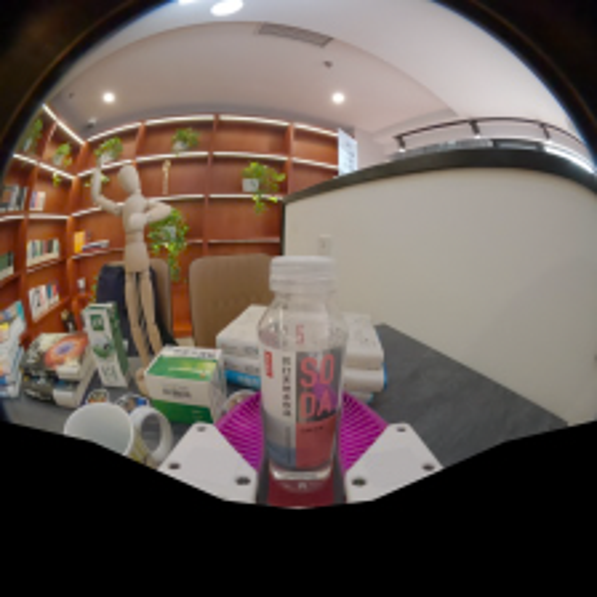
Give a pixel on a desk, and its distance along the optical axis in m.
[441, 374], 0.34 m
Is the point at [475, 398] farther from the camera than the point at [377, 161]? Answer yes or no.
no
